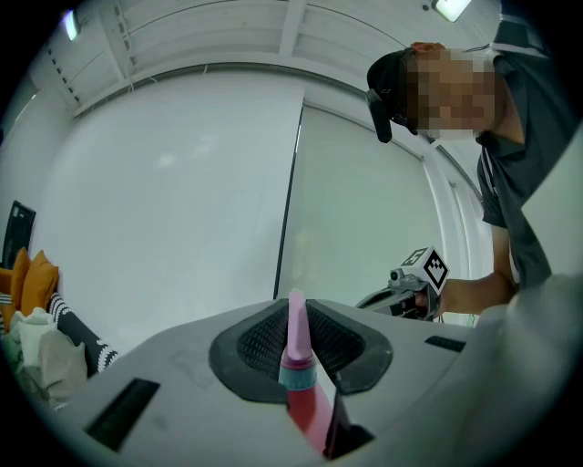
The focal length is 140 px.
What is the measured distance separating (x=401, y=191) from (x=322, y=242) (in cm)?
87.3

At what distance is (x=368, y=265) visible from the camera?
2.331 ft

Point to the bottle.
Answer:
(301, 382)

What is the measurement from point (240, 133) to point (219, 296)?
27.34 inches

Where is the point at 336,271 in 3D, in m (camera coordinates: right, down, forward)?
(0.219, 0.192, 0.666)

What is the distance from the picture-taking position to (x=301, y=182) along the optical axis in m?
0.747

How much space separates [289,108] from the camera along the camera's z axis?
0.661m

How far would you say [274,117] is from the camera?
24.24 inches

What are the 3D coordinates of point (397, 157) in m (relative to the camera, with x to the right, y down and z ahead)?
(1.027, -0.753, 1.062)

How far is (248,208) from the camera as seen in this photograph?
466 mm

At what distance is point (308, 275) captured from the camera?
634mm

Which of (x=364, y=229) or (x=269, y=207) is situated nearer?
(x=269, y=207)

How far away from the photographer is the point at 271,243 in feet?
1.488

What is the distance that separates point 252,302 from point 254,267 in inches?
4.36

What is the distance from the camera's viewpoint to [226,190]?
0.466 m

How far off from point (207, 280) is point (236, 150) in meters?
0.529

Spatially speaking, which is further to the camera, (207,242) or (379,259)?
(379,259)

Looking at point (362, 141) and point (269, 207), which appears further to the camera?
point (362, 141)
